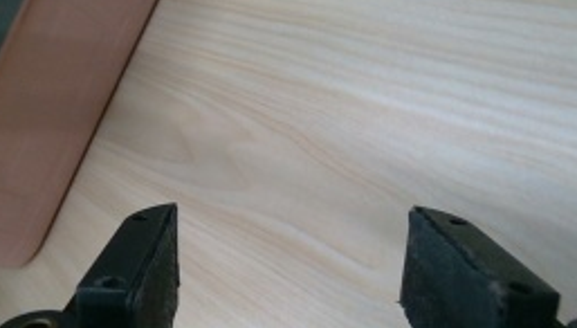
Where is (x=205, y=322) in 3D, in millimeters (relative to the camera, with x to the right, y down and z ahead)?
(-37, 70, 208)

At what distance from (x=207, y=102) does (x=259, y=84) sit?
3.2 centimetres

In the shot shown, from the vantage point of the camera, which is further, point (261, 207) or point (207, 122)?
point (207, 122)

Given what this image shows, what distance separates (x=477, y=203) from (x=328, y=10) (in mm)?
115

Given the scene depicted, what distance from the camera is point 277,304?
19.4cm

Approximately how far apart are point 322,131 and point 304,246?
0.163ft

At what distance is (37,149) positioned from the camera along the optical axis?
26.6 cm

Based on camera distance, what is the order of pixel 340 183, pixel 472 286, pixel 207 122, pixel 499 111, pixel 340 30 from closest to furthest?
1. pixel 472 286
2. pixel 499 111
3. pixel 340 183
4. pixel 340 30
5. pixel 207 122

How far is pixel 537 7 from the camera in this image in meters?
0.18

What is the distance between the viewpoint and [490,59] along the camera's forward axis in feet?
0.61

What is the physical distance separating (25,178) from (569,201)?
0.847 ft

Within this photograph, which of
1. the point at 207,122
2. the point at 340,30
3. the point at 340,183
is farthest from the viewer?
the point at 207,122

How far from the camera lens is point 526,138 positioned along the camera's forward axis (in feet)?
0.56

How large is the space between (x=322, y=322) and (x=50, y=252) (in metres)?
0.19

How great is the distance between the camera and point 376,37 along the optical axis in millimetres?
215

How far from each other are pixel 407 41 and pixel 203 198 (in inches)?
4.49

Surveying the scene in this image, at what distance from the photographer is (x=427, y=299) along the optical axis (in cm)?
9.5

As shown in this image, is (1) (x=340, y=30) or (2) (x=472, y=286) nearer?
(2) (x=472, y=286)

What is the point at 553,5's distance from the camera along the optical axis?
18.1 centimetres

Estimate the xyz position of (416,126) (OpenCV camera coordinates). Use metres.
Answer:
(0.048, -0.014, 0.191)

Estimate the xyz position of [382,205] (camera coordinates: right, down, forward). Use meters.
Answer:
(0.035, 0.016, 0.186)

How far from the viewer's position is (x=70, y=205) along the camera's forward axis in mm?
289

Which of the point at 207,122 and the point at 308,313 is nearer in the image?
the point at 308,313
